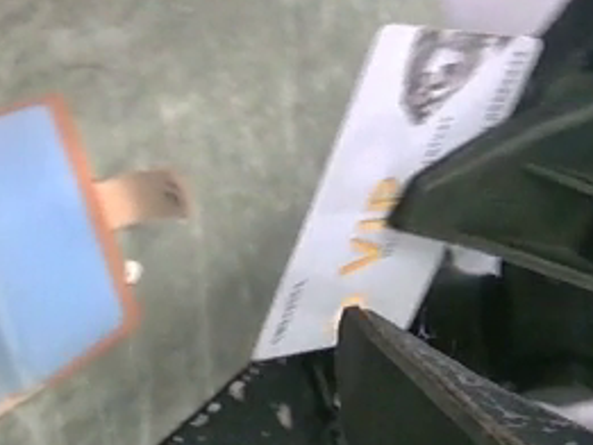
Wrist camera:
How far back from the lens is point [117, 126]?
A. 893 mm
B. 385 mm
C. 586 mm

B

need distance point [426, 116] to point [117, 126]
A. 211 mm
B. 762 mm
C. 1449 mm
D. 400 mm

A

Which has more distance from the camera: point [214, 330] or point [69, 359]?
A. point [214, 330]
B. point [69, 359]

A

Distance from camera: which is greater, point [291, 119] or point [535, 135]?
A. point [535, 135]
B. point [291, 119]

B

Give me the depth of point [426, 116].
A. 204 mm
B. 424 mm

A

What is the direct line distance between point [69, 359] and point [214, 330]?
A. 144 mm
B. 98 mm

B

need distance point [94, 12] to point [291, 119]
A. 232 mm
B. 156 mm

B

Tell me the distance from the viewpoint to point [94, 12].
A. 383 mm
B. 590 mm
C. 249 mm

A

